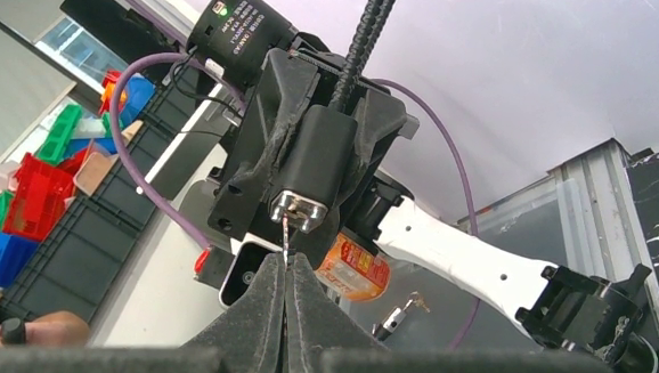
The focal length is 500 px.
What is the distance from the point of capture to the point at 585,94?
65.6cm

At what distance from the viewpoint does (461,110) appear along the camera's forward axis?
711 mm

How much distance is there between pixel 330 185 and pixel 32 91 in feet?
9.839

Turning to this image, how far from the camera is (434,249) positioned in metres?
0.535

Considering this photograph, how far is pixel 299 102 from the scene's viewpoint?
18.1 cm

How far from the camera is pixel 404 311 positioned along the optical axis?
79.8 centimetres

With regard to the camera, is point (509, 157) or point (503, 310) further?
point (509, 157)

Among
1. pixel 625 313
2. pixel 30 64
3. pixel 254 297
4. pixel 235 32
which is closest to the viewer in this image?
pixel 254 297

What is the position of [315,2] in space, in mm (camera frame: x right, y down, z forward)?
(-19, -231, 630)

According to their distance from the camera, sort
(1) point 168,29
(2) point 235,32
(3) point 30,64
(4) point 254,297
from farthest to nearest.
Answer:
1. (3) point 30,64
2. (1) point 168,29
3. (2) point 235,32
4. (4) point 254,297

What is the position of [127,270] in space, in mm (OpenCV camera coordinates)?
(-932, 388, 2199)

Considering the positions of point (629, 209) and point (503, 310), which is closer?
point (503, 310)

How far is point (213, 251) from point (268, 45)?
130 millimetres

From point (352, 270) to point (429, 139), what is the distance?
25.7cm

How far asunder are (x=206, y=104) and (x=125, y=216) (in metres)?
1.608

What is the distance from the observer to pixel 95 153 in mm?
2354

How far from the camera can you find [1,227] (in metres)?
1.903

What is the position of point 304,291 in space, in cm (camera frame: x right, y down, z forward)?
(-0.6, 2.3, 10.8)

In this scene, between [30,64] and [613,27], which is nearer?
[613,27]

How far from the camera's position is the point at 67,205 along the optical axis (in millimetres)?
2146

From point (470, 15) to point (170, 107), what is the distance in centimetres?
241.5

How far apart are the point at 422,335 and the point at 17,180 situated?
6.671ft

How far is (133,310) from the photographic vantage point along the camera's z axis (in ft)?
7.045
